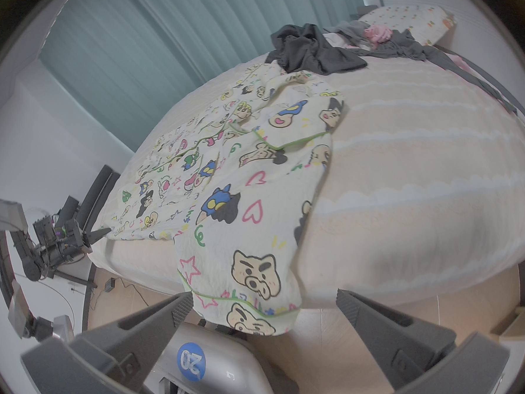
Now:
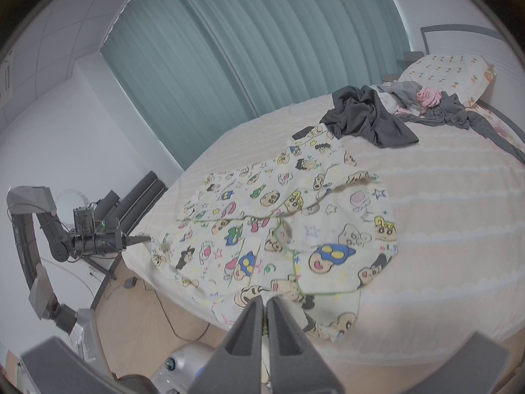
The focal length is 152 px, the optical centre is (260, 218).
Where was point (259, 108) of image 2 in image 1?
[206, 74]
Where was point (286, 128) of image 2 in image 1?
[231, 82]
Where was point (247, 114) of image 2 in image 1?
[194, 81]
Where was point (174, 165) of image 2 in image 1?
[125, 151]
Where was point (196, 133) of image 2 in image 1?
[144, 113]
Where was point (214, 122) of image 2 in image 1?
[161, 97]
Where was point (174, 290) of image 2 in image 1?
[128, 266]
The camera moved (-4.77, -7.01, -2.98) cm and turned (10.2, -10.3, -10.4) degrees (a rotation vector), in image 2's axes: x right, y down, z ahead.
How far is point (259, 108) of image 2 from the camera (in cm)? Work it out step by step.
Same point in image 1: (206, 74)
Lens distortion: too large to triangulate
Estimated depth ≈ 139.4 cm
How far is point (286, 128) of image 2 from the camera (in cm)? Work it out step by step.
Same point in image 1: (231, 82)
Lens distortion: too large to triangulate
Estimated depth ≈ 65.6 cm
